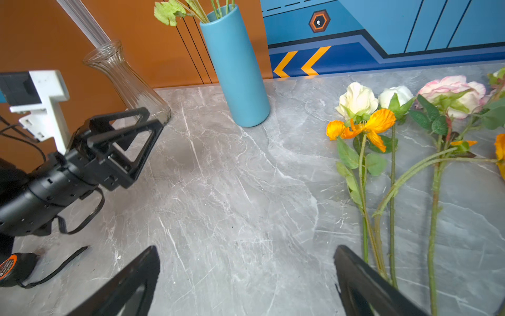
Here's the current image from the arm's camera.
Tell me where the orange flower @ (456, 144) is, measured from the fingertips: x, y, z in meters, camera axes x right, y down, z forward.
(0.310, -0.062, 0.165)
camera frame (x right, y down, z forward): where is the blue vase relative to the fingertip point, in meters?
(-0.034, -0.234, 0.198)
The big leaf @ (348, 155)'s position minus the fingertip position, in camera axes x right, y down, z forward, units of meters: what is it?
(0.161, -0.047, 0.184)
